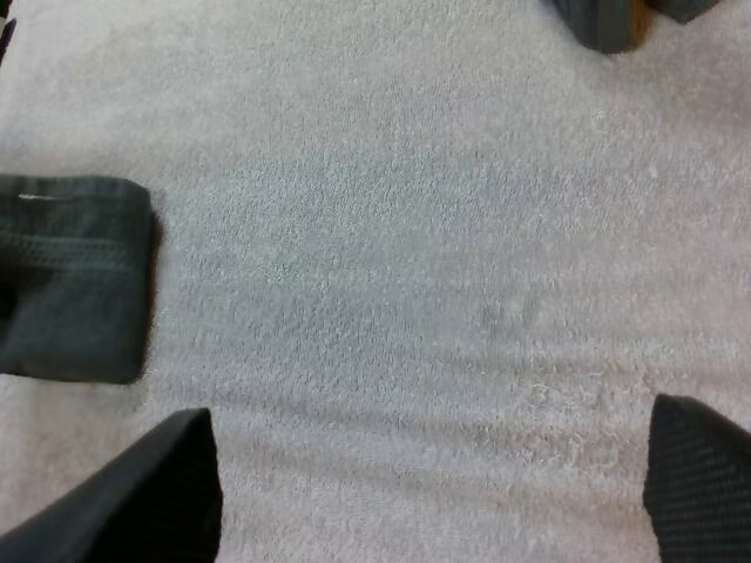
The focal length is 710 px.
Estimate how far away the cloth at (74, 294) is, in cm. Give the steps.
True span ≈ 15.7 cm
Endpoints: (73, 381), (76, 178)
Span in pixels = √((76 - 73)² + (381 - 178)²) = 203 px
Distance = focal length × true span / span in pixels = 710 × 15.7 / 203 = 54.9 cm
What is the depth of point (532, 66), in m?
0.443
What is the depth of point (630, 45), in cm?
41.6
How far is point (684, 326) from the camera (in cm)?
35.1
